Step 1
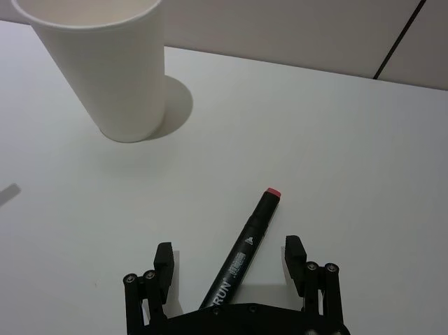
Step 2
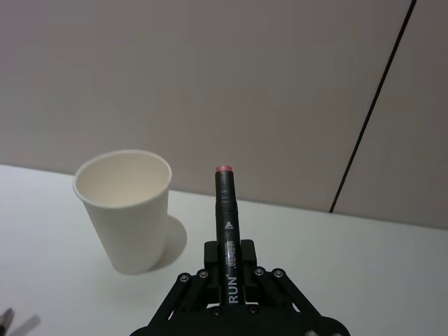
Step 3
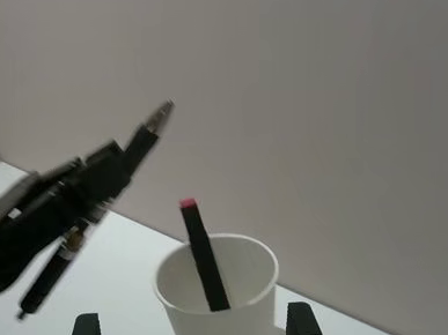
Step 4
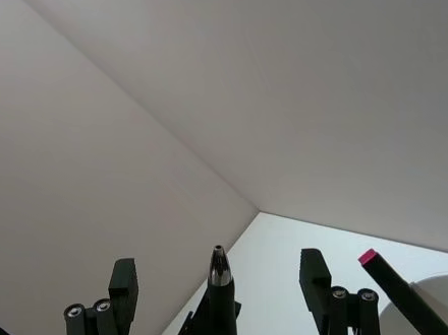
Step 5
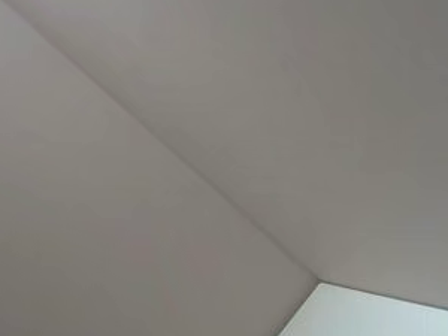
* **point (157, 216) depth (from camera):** 87 centimetres.
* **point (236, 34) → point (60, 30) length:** 44 centimetres.
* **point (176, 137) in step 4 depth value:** 89 centimetres.
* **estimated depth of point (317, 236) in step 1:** 21 centimetres.
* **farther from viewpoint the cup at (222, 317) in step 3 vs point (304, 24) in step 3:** Point (304, 24) in step 3.
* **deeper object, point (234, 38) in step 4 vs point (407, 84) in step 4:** Point (234, 38) in step 4.
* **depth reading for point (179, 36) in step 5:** 50 centimetres.
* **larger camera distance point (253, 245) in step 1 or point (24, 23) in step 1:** Point (24, 23) in step 1.
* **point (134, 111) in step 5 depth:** 85 centimetres.
